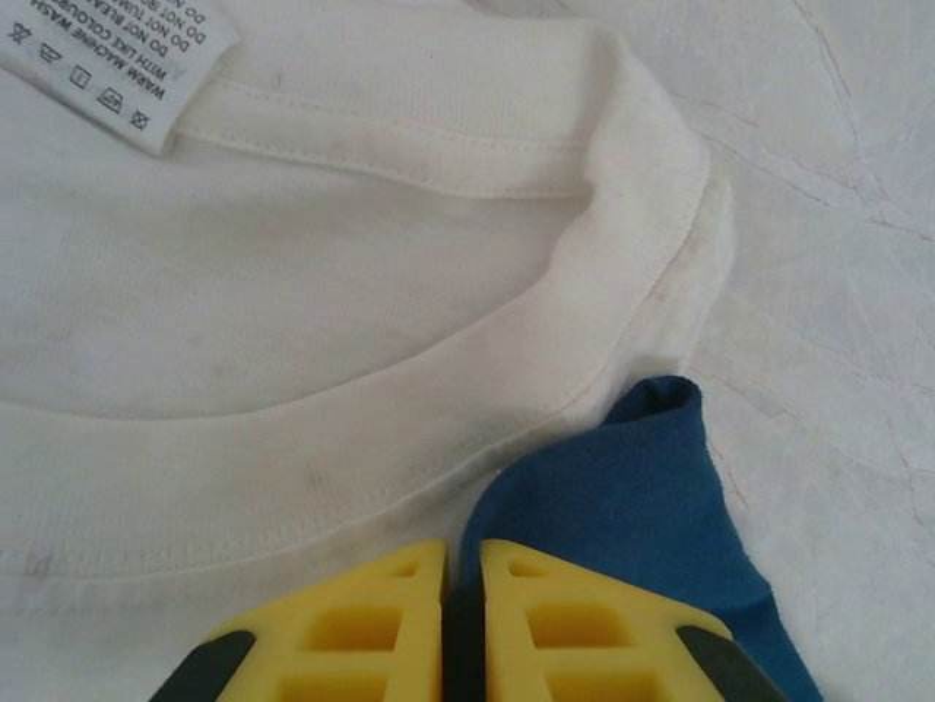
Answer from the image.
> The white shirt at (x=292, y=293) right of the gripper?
No
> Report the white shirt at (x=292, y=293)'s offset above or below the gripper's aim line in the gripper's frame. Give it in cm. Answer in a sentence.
The up/down offset of the white shirt at (x=292, y=293) from the tool axis, in gripper coordinates, is 4.3 cm up.
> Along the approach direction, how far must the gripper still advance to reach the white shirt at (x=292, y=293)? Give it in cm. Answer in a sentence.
Moving straight along its axis, the tool tip reaches the level of the white shirt at (x=292, y=293) after 1.3 cm.
